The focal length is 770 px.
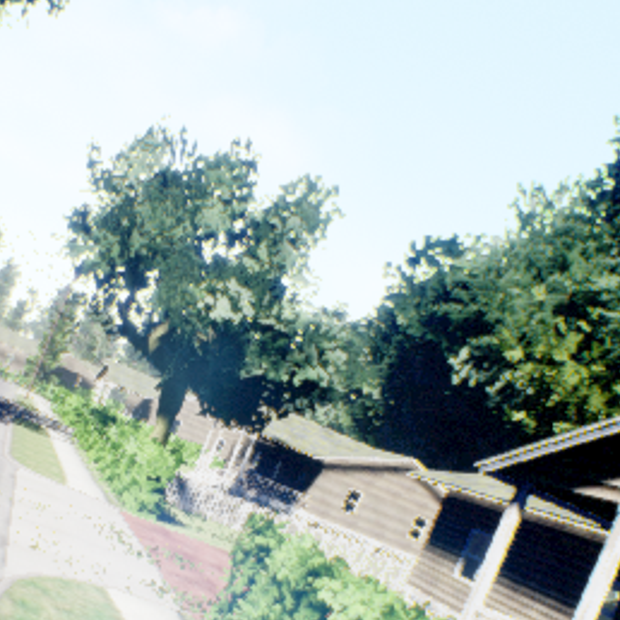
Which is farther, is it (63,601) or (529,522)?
(529,522)

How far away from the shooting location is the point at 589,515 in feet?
51.1

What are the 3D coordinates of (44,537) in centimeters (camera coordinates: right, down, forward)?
(-506, 434, 1363)

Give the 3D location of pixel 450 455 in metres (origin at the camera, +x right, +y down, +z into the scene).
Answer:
(12.18, 13.41, 70.11)

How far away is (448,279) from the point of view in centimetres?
6077

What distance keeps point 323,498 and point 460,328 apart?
64.4 ft

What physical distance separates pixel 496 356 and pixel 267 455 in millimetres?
17841

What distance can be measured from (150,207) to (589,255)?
139 ft

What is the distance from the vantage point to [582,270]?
61.4 meters

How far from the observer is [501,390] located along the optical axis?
58.9 meters

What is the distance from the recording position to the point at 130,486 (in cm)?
2250

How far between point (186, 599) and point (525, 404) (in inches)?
1852

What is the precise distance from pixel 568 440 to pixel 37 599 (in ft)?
28.9

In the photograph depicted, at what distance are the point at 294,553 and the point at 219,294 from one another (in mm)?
16499

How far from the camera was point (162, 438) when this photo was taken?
101ft

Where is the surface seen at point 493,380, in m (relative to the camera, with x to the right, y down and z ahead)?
(13.48, 5.93, 61.22)

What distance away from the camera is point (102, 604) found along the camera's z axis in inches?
414

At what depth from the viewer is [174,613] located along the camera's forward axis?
11867 mm

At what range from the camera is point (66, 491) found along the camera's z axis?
20.5 metres
